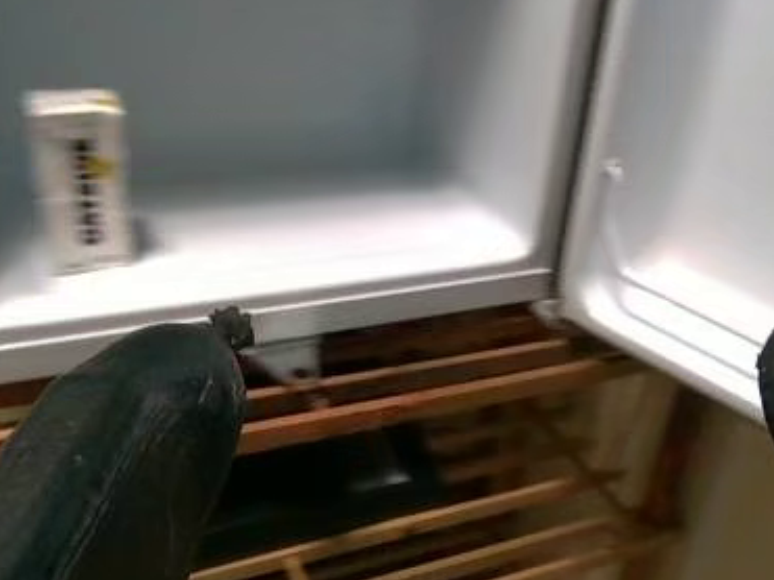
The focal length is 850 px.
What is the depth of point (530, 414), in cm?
70.4
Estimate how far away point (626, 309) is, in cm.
42.0
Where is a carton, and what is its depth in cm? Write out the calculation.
Location: (80, 176)
Opposite edges: (70, 90), (98, 267)
Span in pixels = sqrt((98 - 70)^2 + (267 - 90)^2) = 179 px
True span ≈ 9.9 cm
Distance = focal length * true span / span in pixels = 850 * 9.9 / 179 = 47.0 cm
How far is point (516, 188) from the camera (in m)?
0.563
